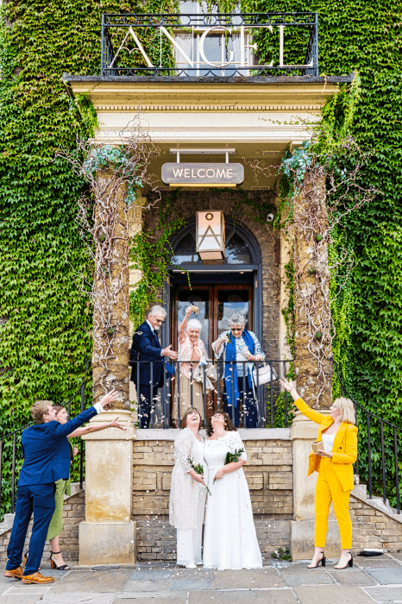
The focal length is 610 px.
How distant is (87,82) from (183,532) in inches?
207

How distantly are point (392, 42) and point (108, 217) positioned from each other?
502cm

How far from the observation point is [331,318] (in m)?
7.89

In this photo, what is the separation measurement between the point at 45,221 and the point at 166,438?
3704 mm

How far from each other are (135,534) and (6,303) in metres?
3.77

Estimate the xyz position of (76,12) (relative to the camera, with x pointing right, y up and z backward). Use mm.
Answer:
(-1877, 4357, -9180)

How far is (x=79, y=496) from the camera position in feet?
23.7

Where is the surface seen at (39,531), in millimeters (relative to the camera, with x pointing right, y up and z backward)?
(-1520, -2161, -5730)

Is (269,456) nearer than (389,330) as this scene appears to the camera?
Yes

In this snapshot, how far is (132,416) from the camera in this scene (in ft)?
25.0

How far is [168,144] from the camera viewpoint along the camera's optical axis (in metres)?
7.78

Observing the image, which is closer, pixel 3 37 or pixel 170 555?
pixel 170 555

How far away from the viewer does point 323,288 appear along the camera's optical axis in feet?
24.4

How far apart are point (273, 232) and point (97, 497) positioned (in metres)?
4.61

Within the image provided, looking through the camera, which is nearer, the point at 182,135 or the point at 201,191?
the point at 182,135

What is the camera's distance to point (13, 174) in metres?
8.84

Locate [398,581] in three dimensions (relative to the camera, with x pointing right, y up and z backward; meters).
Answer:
(1.77, -2.50, -5.45)

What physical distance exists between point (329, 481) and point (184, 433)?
1.51 m

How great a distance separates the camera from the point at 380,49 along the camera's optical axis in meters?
8.93

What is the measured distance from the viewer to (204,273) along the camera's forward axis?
30.8 feet

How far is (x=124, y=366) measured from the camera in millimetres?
7277
